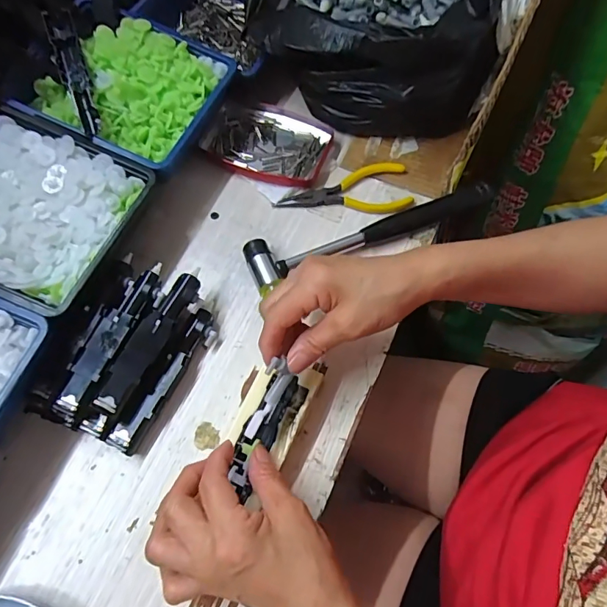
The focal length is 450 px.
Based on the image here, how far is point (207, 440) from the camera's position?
1.101 ft

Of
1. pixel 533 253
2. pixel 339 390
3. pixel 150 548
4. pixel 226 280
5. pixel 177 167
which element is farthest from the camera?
pixel 177 167

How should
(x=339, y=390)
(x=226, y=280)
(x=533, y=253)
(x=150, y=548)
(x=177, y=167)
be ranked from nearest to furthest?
1. (x=150, y=548)
2. (x=533, y=253)
3. (x=339, y=390)
4. (x=226, y=280)
5. (x=177, y=167)

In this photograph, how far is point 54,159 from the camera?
0.36m

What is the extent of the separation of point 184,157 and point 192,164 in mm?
10

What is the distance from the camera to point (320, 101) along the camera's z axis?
44.2 centimetres

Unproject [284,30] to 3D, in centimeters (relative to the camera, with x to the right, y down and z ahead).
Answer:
(-1.7, -23.8, 38.9)

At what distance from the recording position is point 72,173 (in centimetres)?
36.0

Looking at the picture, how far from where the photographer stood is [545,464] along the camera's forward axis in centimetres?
32.6

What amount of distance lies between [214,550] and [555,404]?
31.0cm

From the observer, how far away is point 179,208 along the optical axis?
42.5cm

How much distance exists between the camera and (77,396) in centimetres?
31.3

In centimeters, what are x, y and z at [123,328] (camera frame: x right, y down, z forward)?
(-13.5, 1.9, 33.3)

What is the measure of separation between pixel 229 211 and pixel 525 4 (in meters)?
0.32

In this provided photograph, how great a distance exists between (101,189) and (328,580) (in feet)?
1.07

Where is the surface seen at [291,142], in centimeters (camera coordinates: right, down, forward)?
(-1.2, -16.2, 44.7)

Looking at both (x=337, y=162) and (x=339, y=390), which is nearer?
(x=339, y=390)

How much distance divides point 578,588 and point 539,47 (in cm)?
64.2

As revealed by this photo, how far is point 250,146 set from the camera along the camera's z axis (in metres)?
0.45

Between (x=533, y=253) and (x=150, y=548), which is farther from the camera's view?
(x=533, y=253)

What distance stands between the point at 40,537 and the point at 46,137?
309 millimetres

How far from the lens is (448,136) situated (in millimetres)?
447
